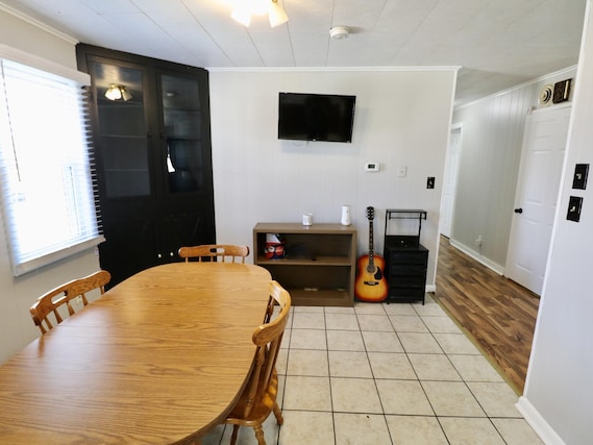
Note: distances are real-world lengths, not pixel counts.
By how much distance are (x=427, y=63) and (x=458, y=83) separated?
0.97 meters

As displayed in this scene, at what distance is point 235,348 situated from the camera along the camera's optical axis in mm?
1078

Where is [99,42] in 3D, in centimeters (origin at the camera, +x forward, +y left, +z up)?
(234, 158, 145)

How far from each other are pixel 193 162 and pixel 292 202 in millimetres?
1116

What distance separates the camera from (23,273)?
192 centimetres

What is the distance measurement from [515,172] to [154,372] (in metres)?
4.24

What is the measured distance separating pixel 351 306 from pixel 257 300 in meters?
1.76

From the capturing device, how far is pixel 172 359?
101cm

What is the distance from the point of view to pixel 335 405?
173 cm

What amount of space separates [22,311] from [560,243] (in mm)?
3244

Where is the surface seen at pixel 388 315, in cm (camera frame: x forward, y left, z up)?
(282, -88, -89)

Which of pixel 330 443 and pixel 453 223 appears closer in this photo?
pixel 330 443

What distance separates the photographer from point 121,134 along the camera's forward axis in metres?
2.61

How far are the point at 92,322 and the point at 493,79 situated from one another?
164 inches

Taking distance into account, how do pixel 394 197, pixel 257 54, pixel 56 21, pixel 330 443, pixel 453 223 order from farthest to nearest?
pixel 453 223 > pixel 394 197 > pixel 257 54 > pixel 56 21 > pixel 330 443

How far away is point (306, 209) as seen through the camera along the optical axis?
3.18 metres

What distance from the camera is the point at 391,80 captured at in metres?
2.91

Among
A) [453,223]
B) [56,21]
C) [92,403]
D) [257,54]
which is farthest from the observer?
[453,223]

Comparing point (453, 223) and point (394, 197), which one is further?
point (453, 223)

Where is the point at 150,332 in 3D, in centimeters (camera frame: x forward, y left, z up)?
(117, 58, -44)

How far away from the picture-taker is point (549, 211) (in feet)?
10.1

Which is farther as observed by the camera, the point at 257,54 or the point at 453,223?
the point at 453,223

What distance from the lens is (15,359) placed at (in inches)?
39.5
